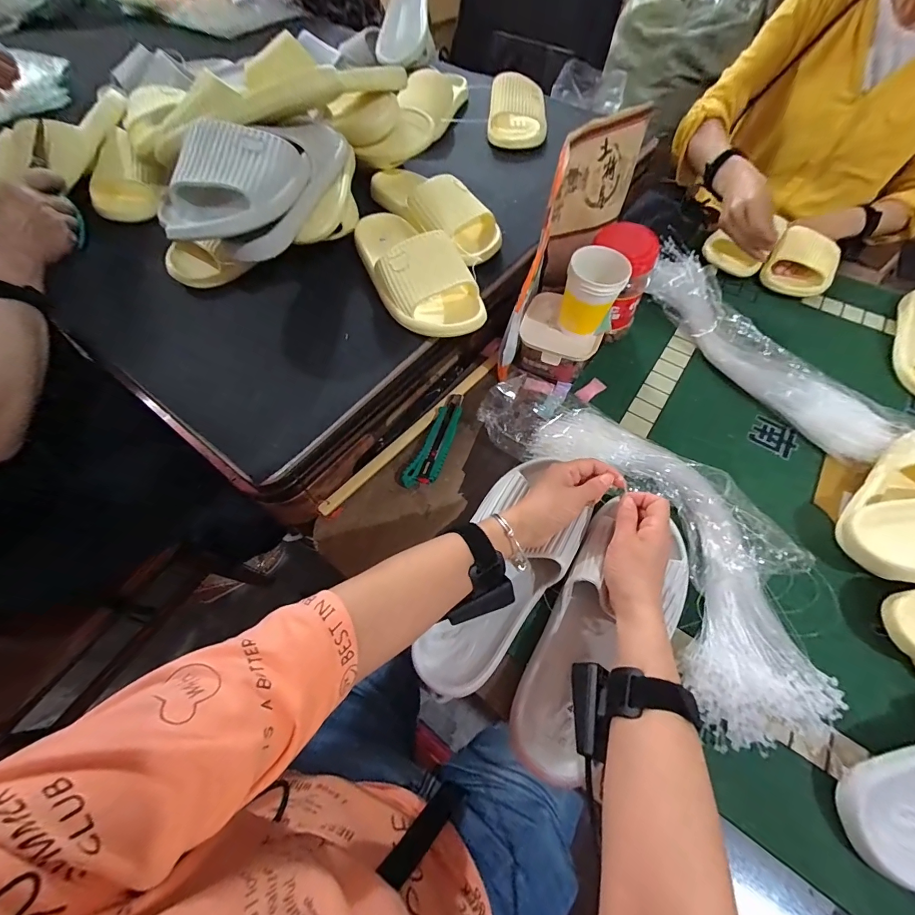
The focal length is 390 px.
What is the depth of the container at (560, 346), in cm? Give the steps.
Edges: (562, 294), (530, 374)
Actual size parallel to the image plane: about 12.6 cm
Apparent size = sqrt((562 - 530)^2 + (374 - 294)^2) = 86 px
Distance from the camera = focal length * actual size / apparent size = 390 * 12.6 / 86 = 57.1 cm
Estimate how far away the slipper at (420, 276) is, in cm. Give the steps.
Edges: (390, 213), (450, 337)
Actual size parallel to the image plane: about 17.6 cm
Apparent size = sqrt((450 - 390)^2 + (337 - 213)^2) = 138 px
Distance from the camera = focal length * actual size / apparent size = 390 * 17.6 / 138 = 49.7 cm
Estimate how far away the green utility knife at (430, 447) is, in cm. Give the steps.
Edges: (461, 395), (407, 488)
Actual size parallel to the image plane: about 14.2 cm
Apparent size = sqrt((461 - 407)^2 + (488 - 395)^2) = 108 px
Distance from the camera = focal length * actual size / apparent size = 390 * 14.2 / 108 = 51.3 cm
